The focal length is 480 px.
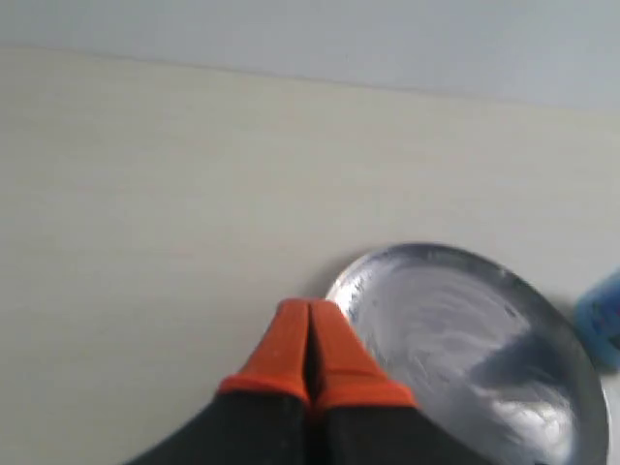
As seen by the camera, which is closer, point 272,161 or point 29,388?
point 29,388

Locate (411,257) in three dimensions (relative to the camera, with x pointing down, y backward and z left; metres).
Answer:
(0.045, -0.466, -0.101)

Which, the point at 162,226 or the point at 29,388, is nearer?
the point at 29,388

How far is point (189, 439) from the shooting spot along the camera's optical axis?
0.062 m

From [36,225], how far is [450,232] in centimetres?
40.0

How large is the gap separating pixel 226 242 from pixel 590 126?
1.920ft

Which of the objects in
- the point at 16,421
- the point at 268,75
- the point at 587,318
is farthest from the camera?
the point at 268,75

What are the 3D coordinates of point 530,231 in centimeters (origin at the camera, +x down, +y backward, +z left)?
(2.2, -54.1, -25.0)

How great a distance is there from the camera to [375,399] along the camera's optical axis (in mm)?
76

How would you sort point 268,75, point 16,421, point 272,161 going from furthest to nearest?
1. point 268,75
2. point 272,161
3. point 16,421

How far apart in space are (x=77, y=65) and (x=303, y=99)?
267 mm

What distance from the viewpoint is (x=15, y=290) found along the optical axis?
0.373 meters

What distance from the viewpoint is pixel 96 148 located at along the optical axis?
0.483m

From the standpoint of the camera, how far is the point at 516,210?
1.835 ft

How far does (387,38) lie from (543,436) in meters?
0.454

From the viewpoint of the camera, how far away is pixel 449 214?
0.531 meters

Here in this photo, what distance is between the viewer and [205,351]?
0.374 m

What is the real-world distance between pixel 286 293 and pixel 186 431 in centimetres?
36.0

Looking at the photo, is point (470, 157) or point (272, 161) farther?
point (470, 157)

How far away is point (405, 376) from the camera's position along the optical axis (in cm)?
39.3

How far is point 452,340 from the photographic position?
427 mm

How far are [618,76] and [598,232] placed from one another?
0.276m

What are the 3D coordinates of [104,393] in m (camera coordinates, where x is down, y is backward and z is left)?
(0.129, -0.340, 0.144)
